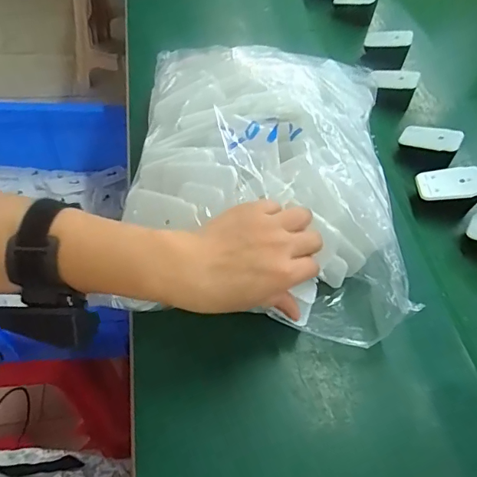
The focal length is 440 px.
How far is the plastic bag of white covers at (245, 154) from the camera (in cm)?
42.2
